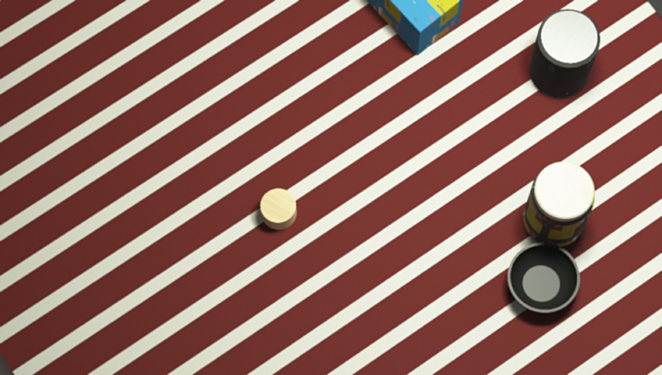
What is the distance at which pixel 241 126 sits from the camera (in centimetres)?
221.4

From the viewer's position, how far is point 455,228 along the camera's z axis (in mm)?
2173

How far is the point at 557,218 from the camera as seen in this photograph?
2061 mm

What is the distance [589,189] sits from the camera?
2066 mm

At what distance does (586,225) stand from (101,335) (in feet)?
1.94

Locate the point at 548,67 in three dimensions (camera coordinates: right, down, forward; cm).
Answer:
(25.7, -14.2, 214.4)

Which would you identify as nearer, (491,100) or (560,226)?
(560,226)

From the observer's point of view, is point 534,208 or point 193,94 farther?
point 193,94

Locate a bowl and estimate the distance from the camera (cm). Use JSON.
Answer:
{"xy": [543, 277], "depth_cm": 214.9}

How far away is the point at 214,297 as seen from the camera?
2149 mm

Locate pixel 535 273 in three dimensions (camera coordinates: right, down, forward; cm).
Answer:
(24.3, 10.2, 215.1)

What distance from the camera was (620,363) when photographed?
2.12 meters

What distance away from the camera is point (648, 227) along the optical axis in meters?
2.17

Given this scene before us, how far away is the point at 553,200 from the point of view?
2.06 m

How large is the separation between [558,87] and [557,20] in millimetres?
90

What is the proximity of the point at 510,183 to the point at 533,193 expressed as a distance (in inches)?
4.27

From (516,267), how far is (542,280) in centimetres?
3.6

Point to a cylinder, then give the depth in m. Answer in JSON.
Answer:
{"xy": [278, 208], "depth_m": 2.151}
